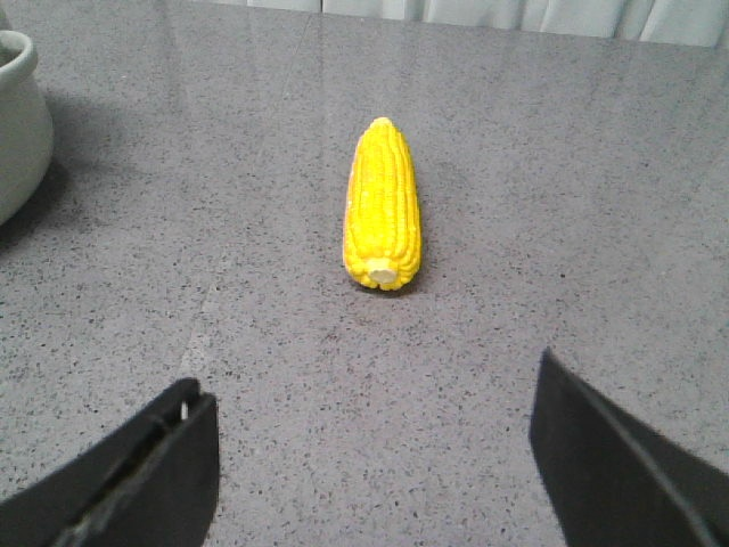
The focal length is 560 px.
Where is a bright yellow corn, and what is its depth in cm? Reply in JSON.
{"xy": [381, 250], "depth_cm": 34.4}
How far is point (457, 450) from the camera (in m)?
0.296
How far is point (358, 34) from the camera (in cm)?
65.1
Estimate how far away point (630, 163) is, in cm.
49.5
